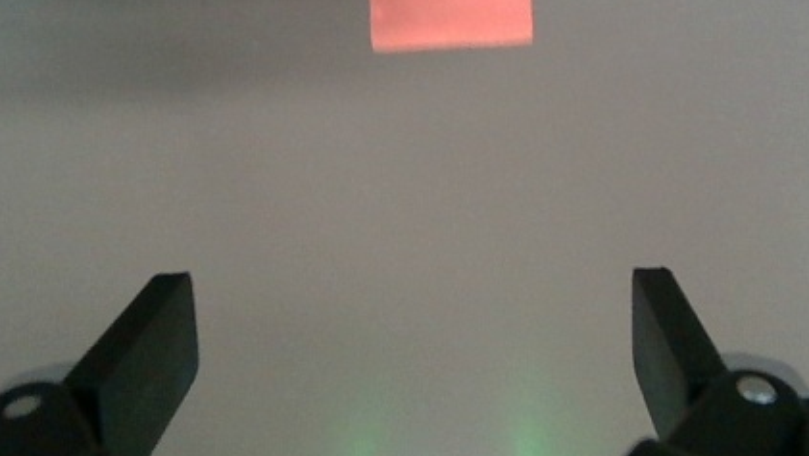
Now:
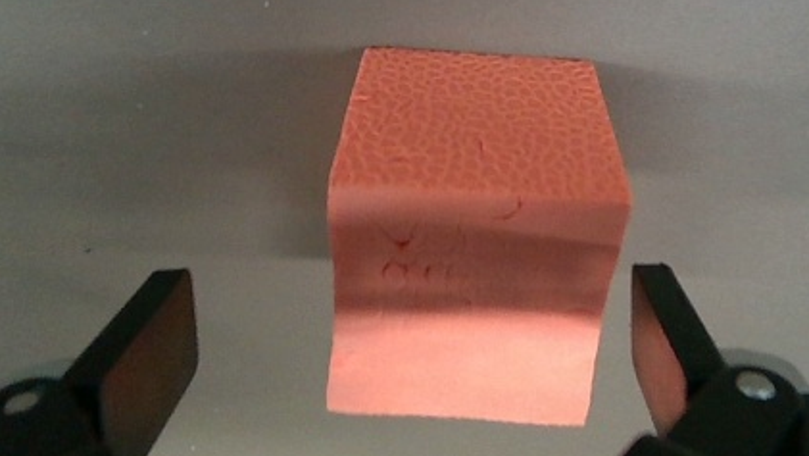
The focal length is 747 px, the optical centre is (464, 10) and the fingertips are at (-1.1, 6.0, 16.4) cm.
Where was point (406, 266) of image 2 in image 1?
out of view
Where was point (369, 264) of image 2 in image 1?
out of view
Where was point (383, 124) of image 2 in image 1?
out of view
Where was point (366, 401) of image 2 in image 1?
[396, 37]
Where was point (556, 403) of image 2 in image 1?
[512, 24]
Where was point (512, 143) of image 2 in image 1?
out of view
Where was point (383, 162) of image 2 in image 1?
out of view
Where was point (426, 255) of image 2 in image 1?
out of view
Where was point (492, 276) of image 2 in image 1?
out of view
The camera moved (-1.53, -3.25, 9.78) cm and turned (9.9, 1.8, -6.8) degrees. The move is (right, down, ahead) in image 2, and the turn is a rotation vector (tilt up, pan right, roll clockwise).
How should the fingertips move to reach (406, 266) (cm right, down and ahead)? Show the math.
In image 1: out of view, so can't triangulate
Depth by eye ≈ 14.4 cm
Right of the camera = (x - centre x) · depth / focal length = (406 - 464) · 14.4 / 747 = -1.1 cm
Down from the camera = (y - centre y) · depth / focal length = (266 - 10) · 14.4 / 747 = 4.9 cm
From the fingertips = (right, down, depth) - fingertips = (-1.1, 4.9, 14.4) - (-1.1, 6.0, 16.4) = (0.0, -1.1, -2.0) cm
If I closed now, would that point be between the fingertips? maybe
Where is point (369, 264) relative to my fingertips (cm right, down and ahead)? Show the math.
In image 1: out of view, so can't triangulate
Depth by eye ≈ 14.4 cm
Right of the camera = (x - centre x) · depth / focal length = (369 - 464) · 14.4 / 747 = -1.8 cm
Down from the camera = (y - centre y) · depth / focal length = (264 - 10) · 14.4 / 747 = 4.9 cm
From the fingertips = (right, down, depth) - fingertips = (-1.8, 4.9, 14.4) - (-1.1, 6.0, 16.4) = (-0.7, -1.1, -2.0) cm
If I closed now, would that point be between the fingertips? maybe
